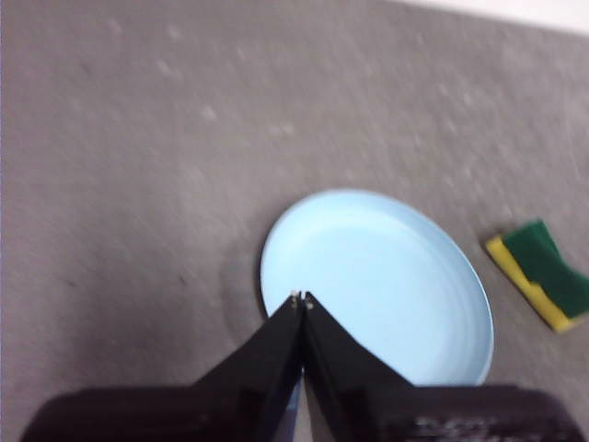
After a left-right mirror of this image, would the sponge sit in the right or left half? Left
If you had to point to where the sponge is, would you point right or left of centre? Right
